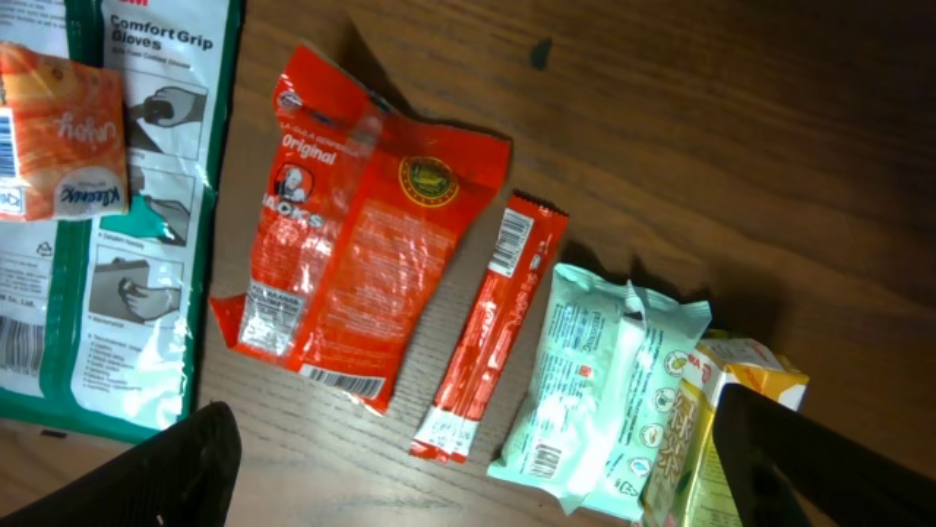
Q: How far sideways must you move the gripper to be aligned with the pale green packet at 600,387, in centimeters?
A: Relative to the jaws, the side-to-side position of the pale green packet at 600,387 is 7 cm right.
Q: you're the gripper. is the red snack packet at 359,249 less than 28 cm from your fingertips?
A: Yes
Q: camera to the pale green packet at 600,387 distance pls
[centimeters]
A: The pale green packet at 600,387 is at a depth of 23 cm.
